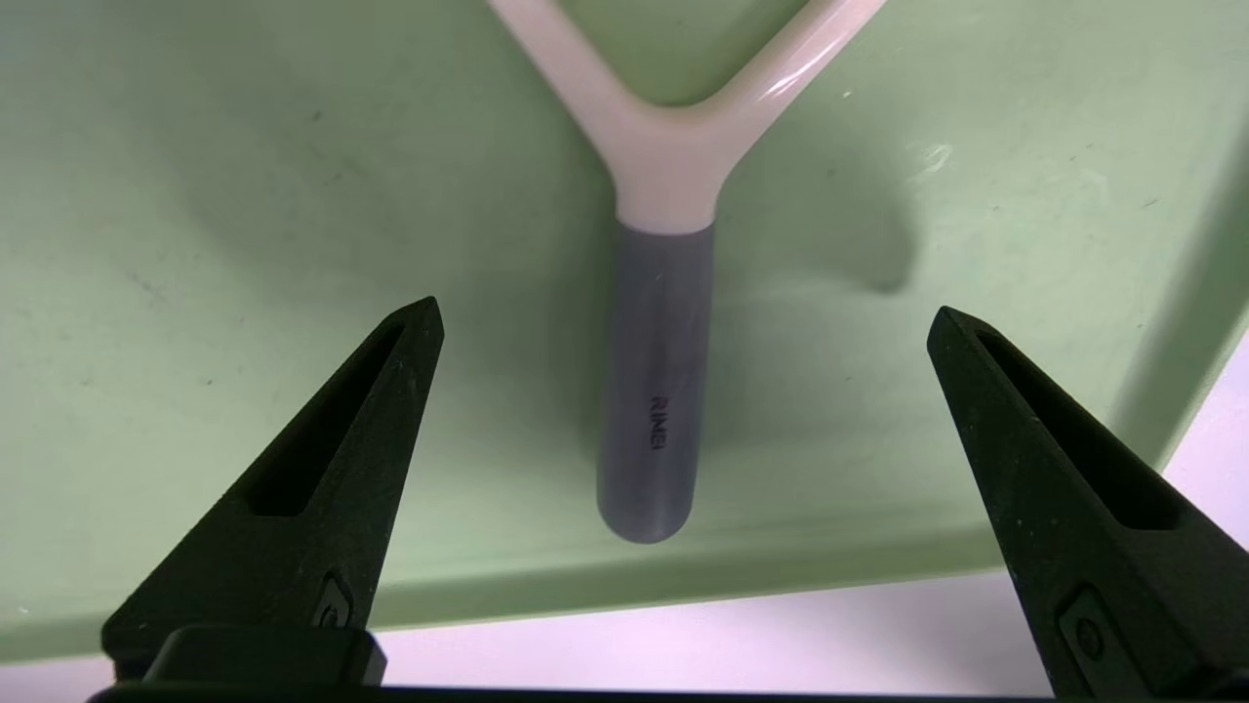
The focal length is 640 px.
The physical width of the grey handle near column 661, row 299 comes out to 1.9cm.
